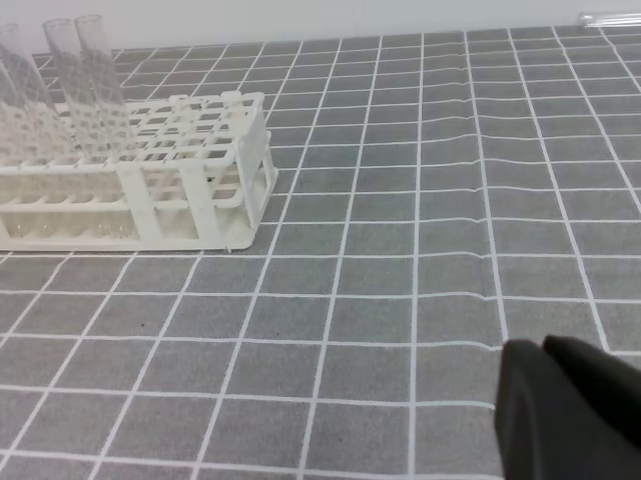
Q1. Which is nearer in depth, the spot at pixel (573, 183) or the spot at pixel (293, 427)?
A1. Looking at the spot at pixel (573, 183) and the spot at pixel (293, 427), what sits nearer the lens is the spot at pixel (293, 427).

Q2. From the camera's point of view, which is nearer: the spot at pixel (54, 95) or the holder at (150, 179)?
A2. For the spot at pixel (54, 95) versus the holder at (150, 179), closer to the camera is the holder at (150, 179).

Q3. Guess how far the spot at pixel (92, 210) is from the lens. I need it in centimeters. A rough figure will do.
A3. Looking through the camera, the spot at pixel (92, 210) is about 40 cm away.

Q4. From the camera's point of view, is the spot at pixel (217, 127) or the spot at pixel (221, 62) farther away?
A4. Between the spot at pixel (221, 62) and the spot at pixel (217, 127), the greater distance from the camera belongs to the spot at pixel (221, 62).

